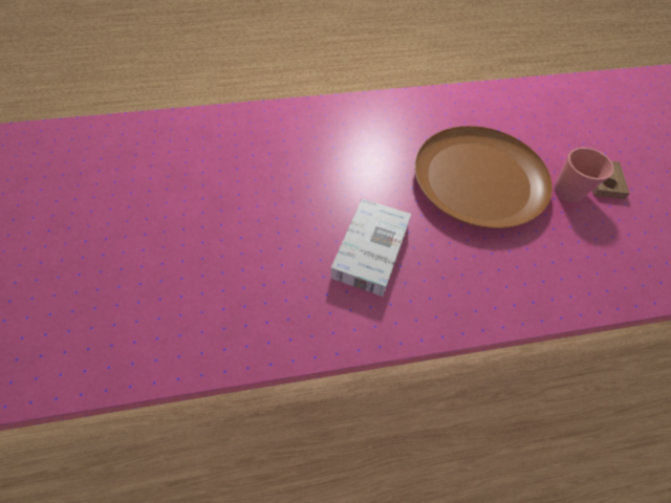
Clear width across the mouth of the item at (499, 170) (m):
0.256 metres
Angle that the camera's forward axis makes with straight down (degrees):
32°
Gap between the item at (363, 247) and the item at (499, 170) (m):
0.055 metres
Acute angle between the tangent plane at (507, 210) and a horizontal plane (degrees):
0°
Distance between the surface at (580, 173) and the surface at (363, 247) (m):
0.406 metres
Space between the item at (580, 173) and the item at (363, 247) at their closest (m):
0.297 metres
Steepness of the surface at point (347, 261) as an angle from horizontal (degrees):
0°
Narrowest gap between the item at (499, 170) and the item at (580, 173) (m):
0.014 metres
